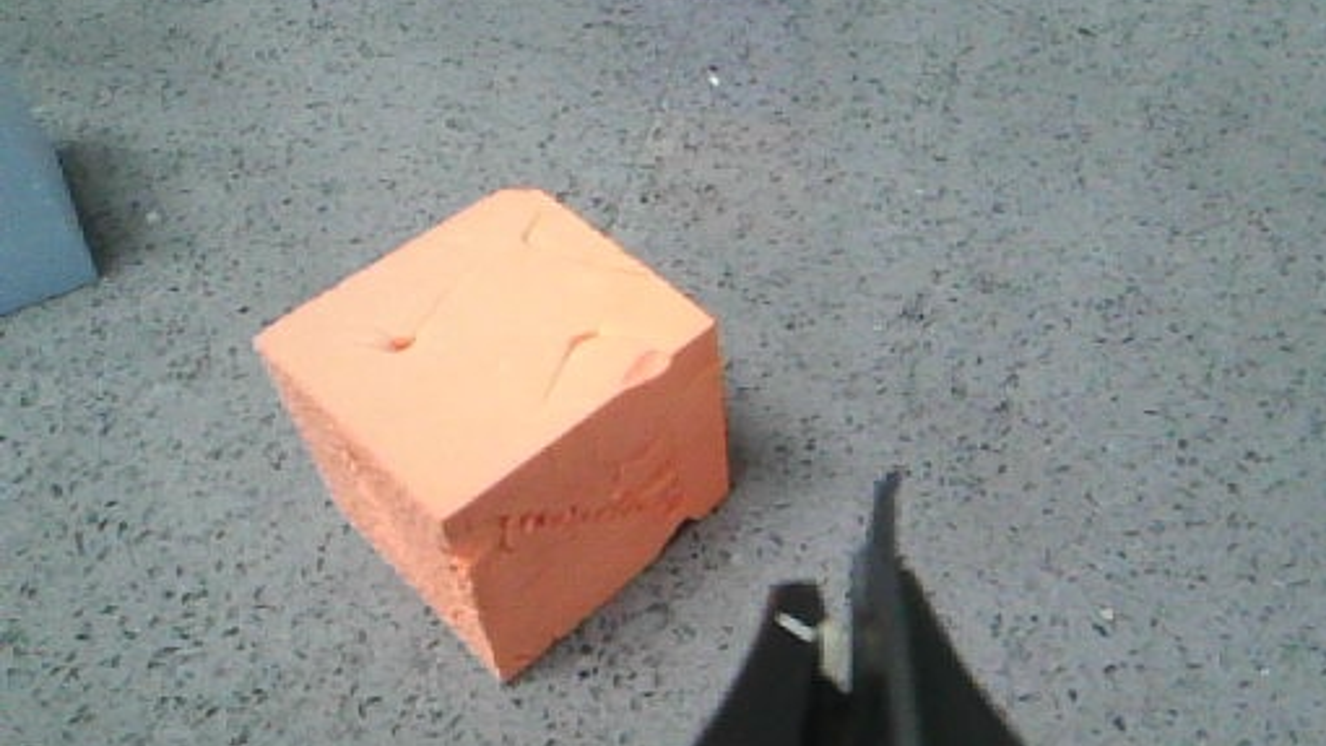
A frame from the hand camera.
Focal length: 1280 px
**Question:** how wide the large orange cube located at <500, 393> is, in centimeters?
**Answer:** 8.2

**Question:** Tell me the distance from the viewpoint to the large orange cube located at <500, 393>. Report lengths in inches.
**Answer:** 9.1

